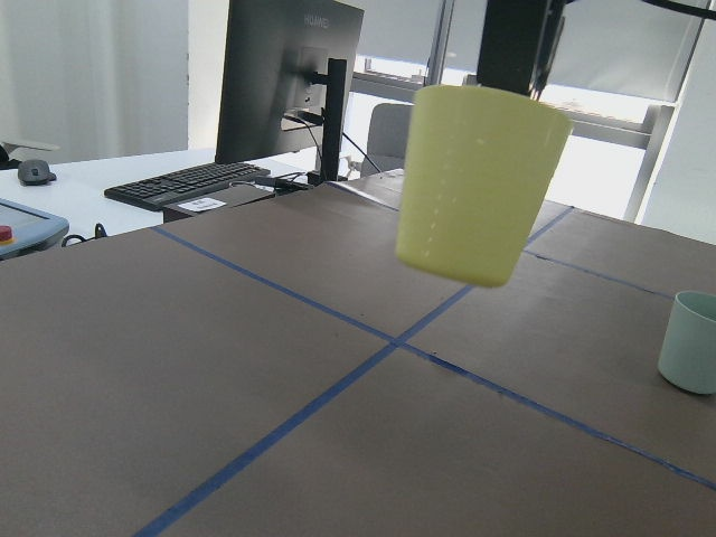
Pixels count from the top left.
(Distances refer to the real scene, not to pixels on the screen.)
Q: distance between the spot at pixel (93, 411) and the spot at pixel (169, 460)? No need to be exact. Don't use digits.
three inches
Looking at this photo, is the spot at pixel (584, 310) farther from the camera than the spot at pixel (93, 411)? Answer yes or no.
yes
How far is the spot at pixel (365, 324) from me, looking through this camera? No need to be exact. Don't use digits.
twenty-two inches
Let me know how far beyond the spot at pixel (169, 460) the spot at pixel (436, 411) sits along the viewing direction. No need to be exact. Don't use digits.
three inches
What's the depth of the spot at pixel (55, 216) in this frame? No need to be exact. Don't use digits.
thirty-four inches
